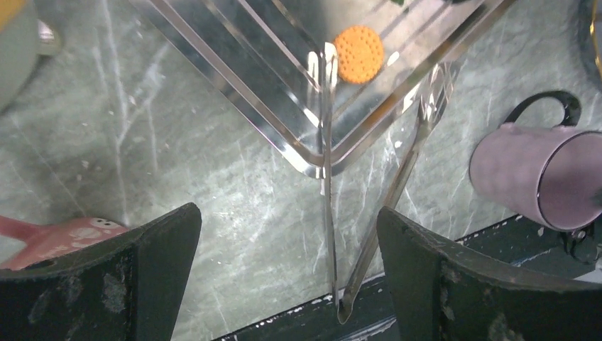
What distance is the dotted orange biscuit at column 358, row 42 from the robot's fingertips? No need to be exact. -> 189 millimeters away.
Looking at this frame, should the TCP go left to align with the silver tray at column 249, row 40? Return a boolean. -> true
